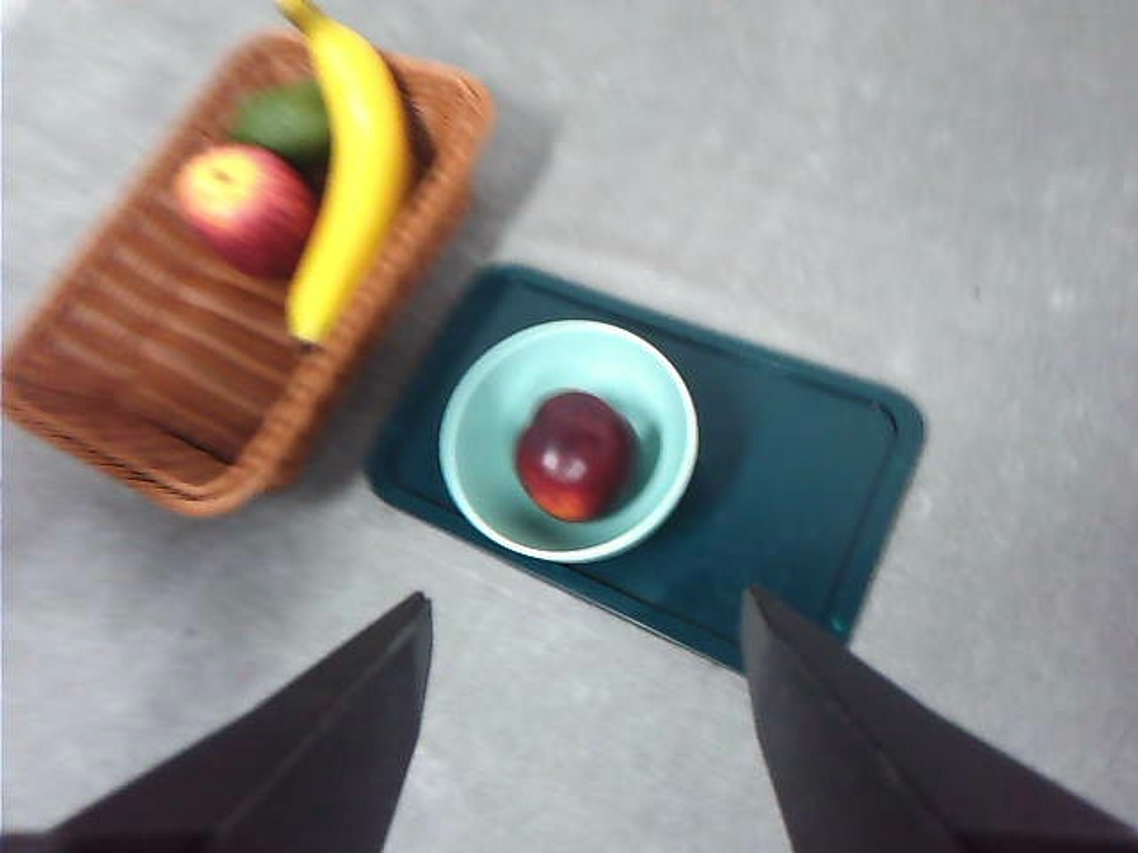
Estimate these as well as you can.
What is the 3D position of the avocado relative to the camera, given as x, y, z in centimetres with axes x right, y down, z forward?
(-18.0, -18.2, 48.7)
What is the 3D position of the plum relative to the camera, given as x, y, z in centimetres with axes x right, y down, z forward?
(-0.4, 1.4, 37.1)
